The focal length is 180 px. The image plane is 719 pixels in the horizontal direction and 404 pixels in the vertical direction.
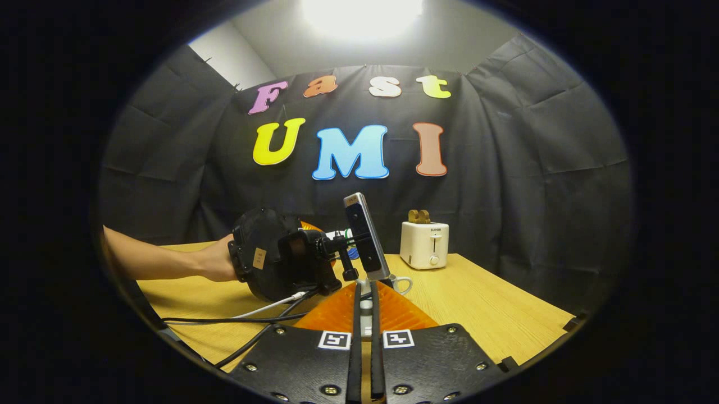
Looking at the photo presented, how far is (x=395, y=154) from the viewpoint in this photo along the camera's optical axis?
2.509 feet

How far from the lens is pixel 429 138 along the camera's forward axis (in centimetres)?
75.2

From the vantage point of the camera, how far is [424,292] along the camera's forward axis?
338 mm

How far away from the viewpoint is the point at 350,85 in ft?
2.822

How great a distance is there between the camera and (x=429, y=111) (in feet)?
2.504

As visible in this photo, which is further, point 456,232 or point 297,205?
point 297,205

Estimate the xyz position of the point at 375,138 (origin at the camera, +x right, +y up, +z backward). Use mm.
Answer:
(69, 360, -781)

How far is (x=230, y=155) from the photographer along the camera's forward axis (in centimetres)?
81.6

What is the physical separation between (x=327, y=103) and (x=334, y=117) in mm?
148

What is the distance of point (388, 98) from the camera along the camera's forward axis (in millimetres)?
807

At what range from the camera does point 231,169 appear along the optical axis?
2.663ft

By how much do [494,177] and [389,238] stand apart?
568 millimetres

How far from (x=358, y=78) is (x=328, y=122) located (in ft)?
1.545

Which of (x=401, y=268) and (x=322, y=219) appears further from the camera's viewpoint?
(x=322, y=219)

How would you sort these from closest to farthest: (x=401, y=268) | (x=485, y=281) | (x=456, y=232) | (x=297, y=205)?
(x=485, y=281) < (x=401, y=268) < (x=456, y=232) < (x=297, y=205)

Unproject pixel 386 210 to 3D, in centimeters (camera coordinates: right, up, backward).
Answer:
(11.3, -2.1, -76.7)

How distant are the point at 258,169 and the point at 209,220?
1.546ft

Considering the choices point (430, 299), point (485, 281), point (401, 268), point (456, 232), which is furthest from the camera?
point (456, 232)

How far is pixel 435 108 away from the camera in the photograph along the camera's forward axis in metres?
0.761

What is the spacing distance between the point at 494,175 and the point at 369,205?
583mm

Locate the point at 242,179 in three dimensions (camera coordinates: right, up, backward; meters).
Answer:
(-0.644, 0.169, -0.815)

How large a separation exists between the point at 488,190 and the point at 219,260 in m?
0.880

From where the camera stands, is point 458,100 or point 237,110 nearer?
point 458,100
